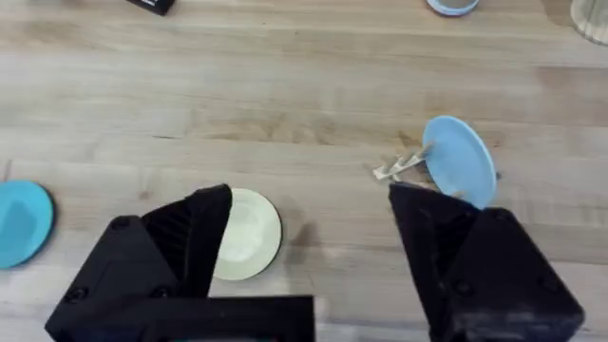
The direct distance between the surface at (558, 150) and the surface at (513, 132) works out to 6.1 centimetres.
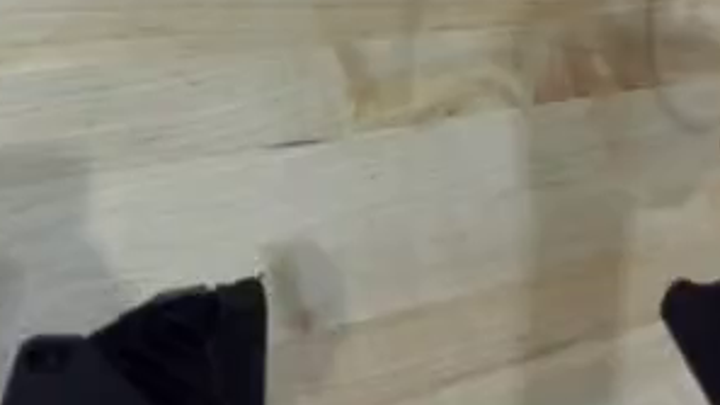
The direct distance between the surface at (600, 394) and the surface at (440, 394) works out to 11.0 centimetres.
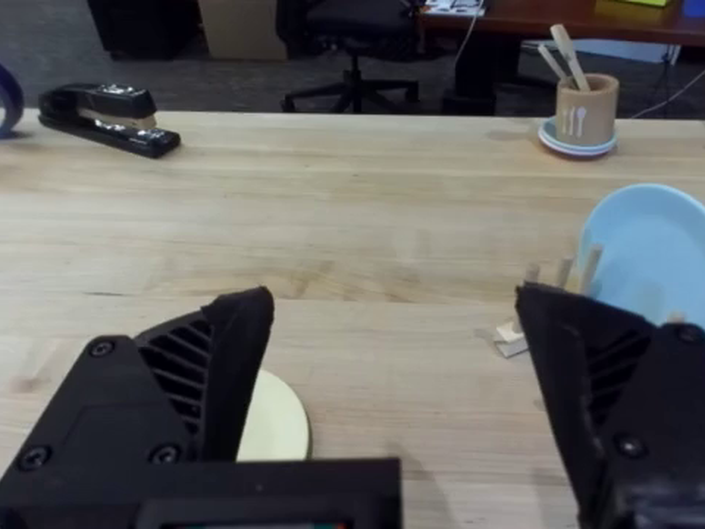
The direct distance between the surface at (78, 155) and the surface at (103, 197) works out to 10.1 centimetres.
